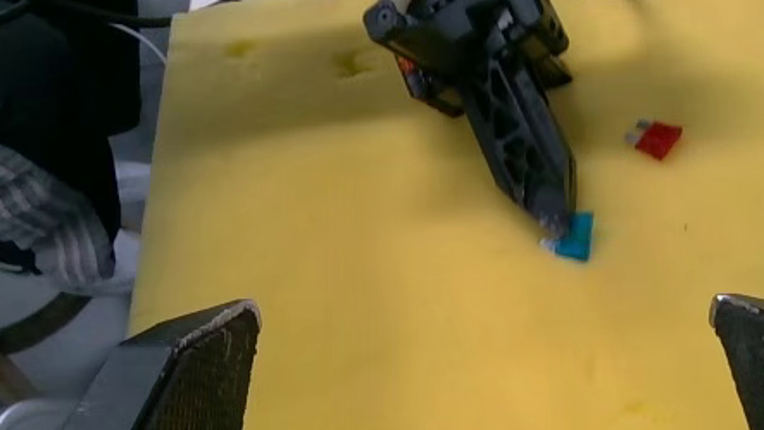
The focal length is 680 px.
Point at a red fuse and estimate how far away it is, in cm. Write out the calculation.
Location: (654, 139)
Edge pixels: (636, 127), (673, 146)
Size in pixels = sqrt((673 - 636)**2 + (146 - 127)**2) = 42 px
Physical size ~ 1.8 cm
Depth = focal length * physical size / size in pixels = 680 * 1.8 / 42 = 29.1 cm
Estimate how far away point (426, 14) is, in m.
0.261
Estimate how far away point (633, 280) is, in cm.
25.1
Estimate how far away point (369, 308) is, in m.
0.250
